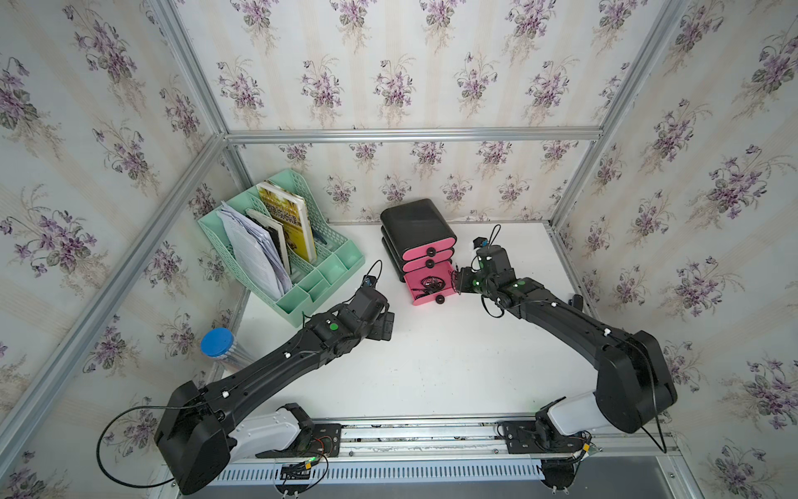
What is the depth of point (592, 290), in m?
1.067
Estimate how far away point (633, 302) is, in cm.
88.8
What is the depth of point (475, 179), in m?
1.132
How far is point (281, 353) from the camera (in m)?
0.493
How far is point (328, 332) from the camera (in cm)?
55.0
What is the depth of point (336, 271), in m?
1.057
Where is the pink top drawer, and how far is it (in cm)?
(414, 254), 93.0 cm
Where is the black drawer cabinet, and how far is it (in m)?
(406, 225), 0.997 m
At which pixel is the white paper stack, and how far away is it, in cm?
(261, 262), 86.2 cm
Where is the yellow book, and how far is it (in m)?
(291, 209), 0.922 m
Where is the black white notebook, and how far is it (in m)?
(275, 229), 0.921 m
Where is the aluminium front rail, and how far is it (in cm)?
(453, 457), 73.2 cm
